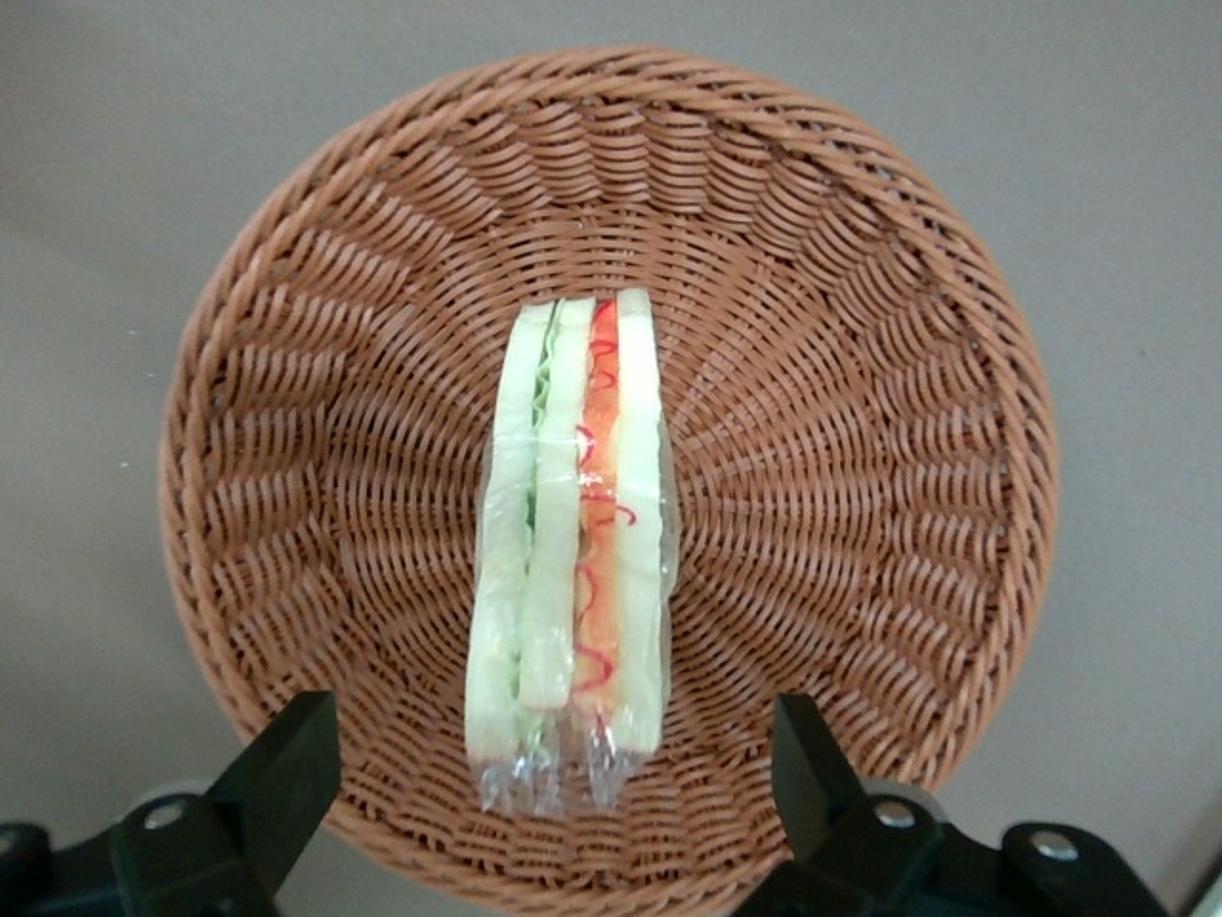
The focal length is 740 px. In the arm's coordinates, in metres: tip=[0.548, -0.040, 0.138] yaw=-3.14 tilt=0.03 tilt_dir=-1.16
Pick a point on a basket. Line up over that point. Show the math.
Basket: pixel (860, 346)
Spot straight below the gripper: (565, 684)
Offset right in the image ≈ 0.103 m
Offset up in the image ≈ 0.080 m
Image right, in the arm's axes = (cos(yaw), sin(yaw)) = (cos(-3.14), sin(-3.14)) = (-1.000, -0.002)
Image up, in the arm's axes = (-sin(yaw), cos(yaw)) = (0.002, -1.000)
Move = offset right · image right + offset up · image up = 0.103 · (-1.000, -0.002) + 0.080 · (0.002, -1.000) = (-0.103, -0.080) m
New position = tip + move = (0.548, -0.040) + (-0.103, -0.080) = (0.445, -0.120) m
Length of the move = √((-0.103)² + (-0.080)²) = 0.130 m
Lined up already (within 0.02 m)? 0.130 ≥ 0.02, so no
